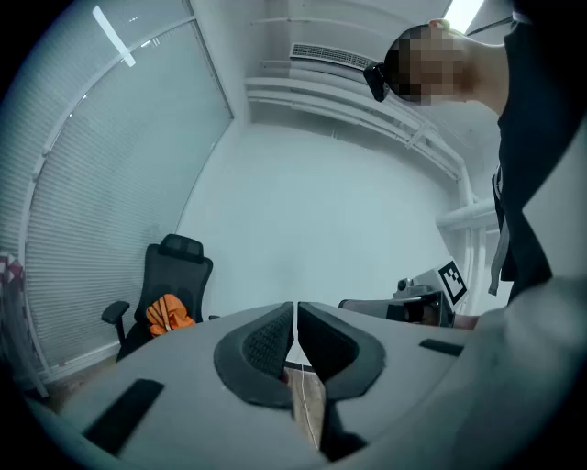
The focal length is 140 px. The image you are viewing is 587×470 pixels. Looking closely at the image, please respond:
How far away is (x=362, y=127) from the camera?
157.3 cm

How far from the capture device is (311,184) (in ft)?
4.541

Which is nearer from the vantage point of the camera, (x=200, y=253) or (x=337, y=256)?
(x=200, y=253)

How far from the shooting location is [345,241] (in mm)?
1294

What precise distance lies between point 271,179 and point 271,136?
0.653 m

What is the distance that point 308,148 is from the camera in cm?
147.0

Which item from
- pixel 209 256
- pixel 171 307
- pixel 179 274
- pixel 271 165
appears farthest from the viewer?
pixel 271 165

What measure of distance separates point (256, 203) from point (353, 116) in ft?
4.839

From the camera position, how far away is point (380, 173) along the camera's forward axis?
1446 mm

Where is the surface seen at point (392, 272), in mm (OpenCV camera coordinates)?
(1037, 403, 1252)

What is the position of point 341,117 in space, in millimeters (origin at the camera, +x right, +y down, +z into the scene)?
(551, -1343, 1260)

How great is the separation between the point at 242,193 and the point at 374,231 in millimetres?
1425

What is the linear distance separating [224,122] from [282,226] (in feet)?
4.184

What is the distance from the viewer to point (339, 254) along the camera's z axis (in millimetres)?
1272

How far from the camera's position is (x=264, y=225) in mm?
1299

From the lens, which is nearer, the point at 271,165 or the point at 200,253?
the point at 200,253

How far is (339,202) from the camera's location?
1360mm

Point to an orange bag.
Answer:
[167, 315]
